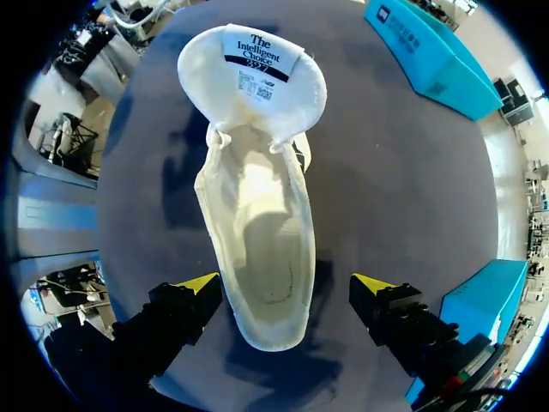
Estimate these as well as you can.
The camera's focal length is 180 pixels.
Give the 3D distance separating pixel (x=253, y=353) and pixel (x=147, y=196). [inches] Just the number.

11

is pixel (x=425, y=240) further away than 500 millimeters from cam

nope

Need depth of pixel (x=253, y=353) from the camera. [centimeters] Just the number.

20

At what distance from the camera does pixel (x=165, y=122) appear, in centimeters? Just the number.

21

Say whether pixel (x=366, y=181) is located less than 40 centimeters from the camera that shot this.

yep

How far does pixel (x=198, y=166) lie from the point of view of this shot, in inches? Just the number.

8

